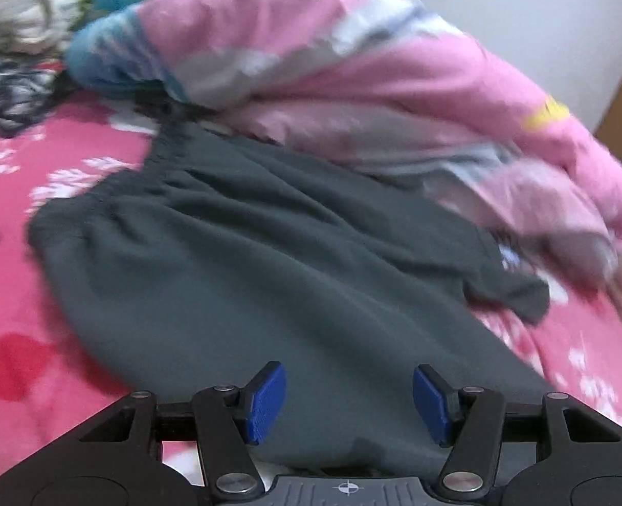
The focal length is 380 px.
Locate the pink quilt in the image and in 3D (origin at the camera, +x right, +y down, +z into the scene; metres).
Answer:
[359,63], at (0.057, -0.245, 0.446)

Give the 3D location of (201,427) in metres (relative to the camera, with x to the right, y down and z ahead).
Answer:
(-0.026, 0.039, 0.079)

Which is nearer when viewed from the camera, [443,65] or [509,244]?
[443,65]

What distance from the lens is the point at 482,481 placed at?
0.06 m

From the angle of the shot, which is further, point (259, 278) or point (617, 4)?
point (617, 4)

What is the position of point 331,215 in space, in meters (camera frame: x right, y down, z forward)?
(0.019, -0.036, 0.368)

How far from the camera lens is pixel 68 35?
57.7 cm

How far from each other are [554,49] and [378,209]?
2613mm

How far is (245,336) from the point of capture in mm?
221

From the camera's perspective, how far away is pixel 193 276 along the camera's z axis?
23.9cm

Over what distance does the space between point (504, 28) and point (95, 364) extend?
9.154ft

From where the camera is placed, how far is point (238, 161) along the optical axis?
1.281 feet

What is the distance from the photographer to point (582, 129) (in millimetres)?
596

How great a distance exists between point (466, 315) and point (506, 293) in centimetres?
11.2

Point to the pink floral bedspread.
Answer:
(6, 303)

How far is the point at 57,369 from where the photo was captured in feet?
0.55

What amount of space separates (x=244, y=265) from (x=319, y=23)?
336 millimetres

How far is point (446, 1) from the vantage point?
199.8 centimetres
